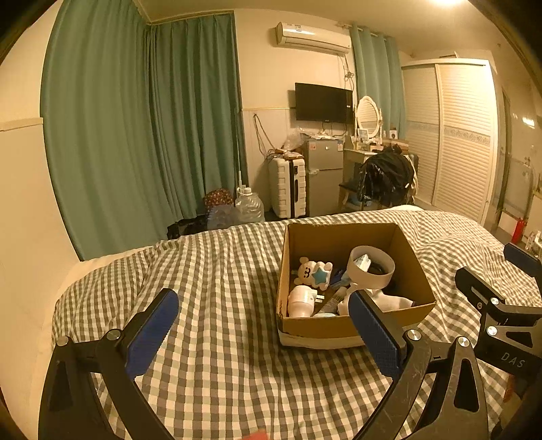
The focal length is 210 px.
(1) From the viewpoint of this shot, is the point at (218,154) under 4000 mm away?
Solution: Yes
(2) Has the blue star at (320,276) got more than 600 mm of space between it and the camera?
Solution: No
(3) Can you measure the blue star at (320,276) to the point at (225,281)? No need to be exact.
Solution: About 161 mm
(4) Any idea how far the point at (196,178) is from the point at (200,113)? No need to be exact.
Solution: About 705 mm
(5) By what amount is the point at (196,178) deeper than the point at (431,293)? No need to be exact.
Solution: About 1907 mm
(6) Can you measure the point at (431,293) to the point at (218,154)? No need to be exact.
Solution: About 2236 mm
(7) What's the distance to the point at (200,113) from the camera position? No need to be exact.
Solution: About 1835 mm
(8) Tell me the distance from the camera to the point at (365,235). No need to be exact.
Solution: About 351 mm
